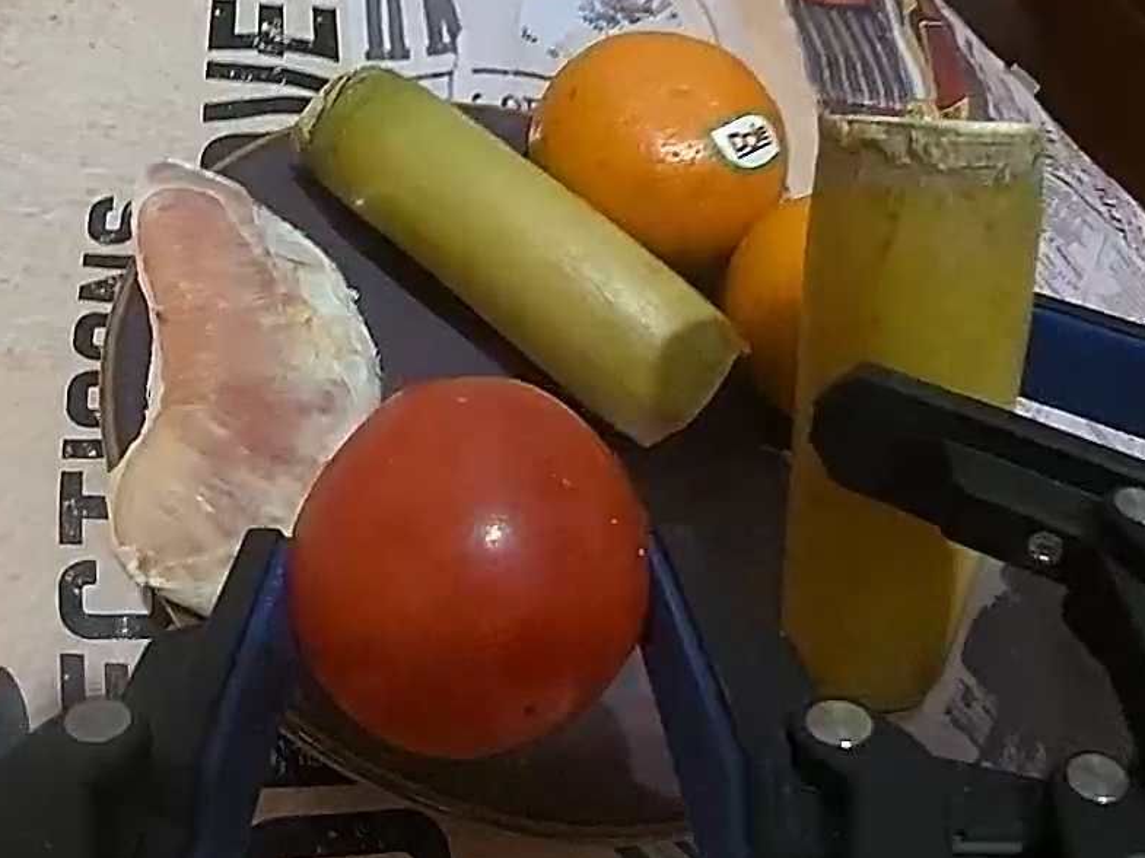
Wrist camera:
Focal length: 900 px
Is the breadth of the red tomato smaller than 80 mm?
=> yes
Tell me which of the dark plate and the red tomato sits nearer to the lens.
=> red tomato
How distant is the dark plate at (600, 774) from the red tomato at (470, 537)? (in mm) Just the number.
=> 71
